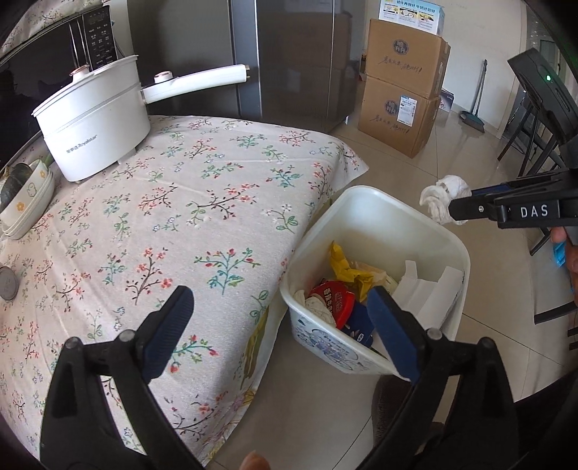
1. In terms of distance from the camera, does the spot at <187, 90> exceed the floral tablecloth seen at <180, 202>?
yes
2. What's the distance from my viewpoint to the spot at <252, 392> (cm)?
Roughly 22.8 centimetres.
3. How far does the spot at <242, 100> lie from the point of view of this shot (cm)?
I'd say 46.6 centimetres.
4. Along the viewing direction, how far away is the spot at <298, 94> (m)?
Approximately 0.552 metres.
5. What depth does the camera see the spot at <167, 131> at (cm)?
About 37.3 centimetres from the camera.
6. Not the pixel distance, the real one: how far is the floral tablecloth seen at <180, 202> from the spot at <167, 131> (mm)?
Just about 240 millimetres.
